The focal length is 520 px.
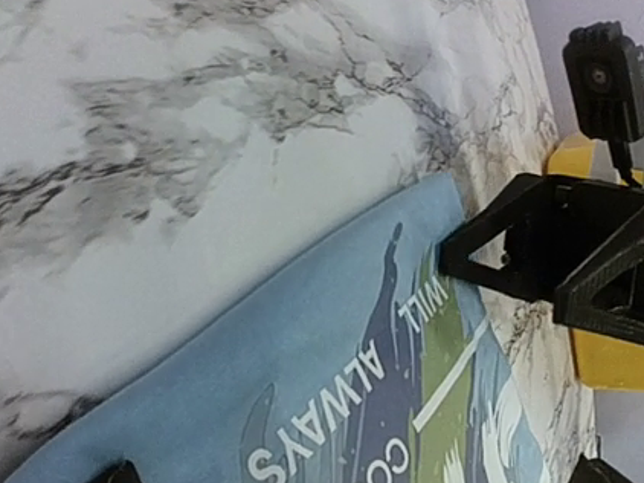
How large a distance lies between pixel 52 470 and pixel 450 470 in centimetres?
19.3

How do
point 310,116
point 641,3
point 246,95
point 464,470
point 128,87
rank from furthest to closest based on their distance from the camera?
point 641,3
point 464,470
point 310,116
point 246,95
point 128,87

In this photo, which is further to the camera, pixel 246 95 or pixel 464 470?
pixel 464 470

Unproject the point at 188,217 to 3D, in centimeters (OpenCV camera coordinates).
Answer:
(-3.5, -0.6, 13.2)

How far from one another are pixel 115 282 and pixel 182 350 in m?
0.024

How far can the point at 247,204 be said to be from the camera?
0.151 metres

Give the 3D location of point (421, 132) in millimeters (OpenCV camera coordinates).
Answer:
(50, -55, 253)

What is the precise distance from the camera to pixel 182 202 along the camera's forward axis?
131mm

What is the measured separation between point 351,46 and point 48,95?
14.0 cm

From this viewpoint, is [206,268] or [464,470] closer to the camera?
[206,268]

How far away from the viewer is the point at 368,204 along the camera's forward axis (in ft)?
0.670

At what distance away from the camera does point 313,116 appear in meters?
0.182

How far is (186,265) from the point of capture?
5.15 inches

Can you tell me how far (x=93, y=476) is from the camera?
0.093 m

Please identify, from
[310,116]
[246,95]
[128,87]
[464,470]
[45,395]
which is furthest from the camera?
[464,470]

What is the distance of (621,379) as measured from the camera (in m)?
0.481

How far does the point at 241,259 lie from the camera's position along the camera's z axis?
147 millimetres

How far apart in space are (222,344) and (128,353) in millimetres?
27

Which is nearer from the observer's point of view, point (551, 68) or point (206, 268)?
point (206, 268)

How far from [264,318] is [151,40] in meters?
0.084

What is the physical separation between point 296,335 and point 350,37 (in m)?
0.128

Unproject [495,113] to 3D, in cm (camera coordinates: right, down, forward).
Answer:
(13.0, -9.6, 36.5)

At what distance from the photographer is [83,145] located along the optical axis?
0.109m
